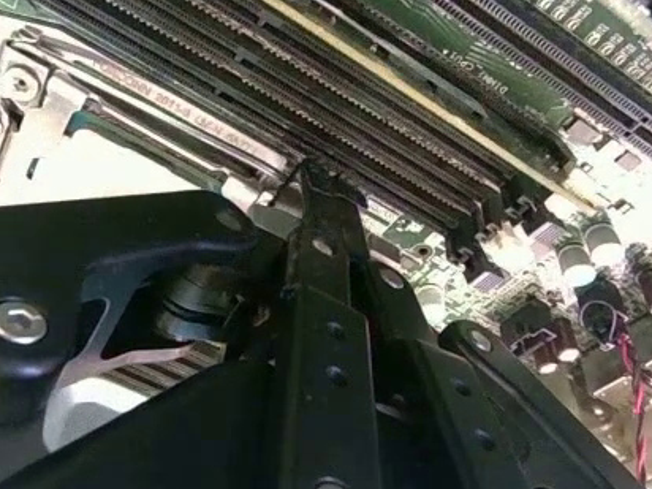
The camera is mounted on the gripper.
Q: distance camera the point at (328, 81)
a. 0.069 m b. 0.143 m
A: b. 0.143 m
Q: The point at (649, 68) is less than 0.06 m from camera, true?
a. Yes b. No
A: b. No
